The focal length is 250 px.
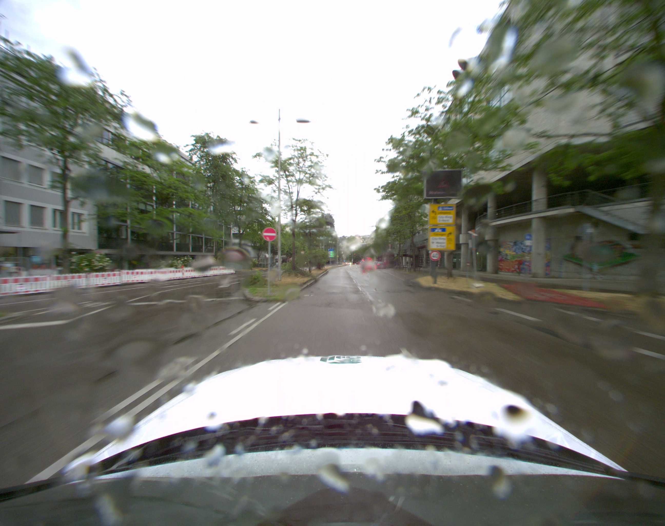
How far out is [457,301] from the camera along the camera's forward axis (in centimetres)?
956

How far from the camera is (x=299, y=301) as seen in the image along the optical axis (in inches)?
409

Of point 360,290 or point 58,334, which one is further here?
point 360,290

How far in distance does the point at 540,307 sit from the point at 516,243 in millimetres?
17341

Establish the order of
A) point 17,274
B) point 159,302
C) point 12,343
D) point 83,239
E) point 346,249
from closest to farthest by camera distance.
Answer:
1. point 12,343
2. point 159,302
3. point 17,274
4. point 83,239
5. point 346,249

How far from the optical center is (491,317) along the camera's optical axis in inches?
267

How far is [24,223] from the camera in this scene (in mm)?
19016

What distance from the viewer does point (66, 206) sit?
71.8 ft

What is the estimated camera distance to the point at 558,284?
13366mm

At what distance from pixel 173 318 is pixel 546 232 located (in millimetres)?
23640

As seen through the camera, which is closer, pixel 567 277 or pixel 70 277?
pixel 70 277

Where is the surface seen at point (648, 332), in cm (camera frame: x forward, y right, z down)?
(532, 667, 149)

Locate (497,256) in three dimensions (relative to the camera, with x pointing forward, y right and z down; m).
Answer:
(25.53, 16.46, -0.52)

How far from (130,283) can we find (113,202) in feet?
22.5

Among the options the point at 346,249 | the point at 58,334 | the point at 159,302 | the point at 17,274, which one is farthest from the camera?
the point at 346,249

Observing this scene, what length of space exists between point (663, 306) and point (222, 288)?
19590 mm

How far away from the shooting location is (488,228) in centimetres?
2561

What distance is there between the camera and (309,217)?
29.8 m

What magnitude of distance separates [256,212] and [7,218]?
26.6 m

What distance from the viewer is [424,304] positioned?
29.9ft

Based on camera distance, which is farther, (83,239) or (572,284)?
(83,239)

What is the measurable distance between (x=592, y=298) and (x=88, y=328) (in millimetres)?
15683

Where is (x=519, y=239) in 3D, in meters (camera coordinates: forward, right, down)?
(22.09, 16.17, -1.91)
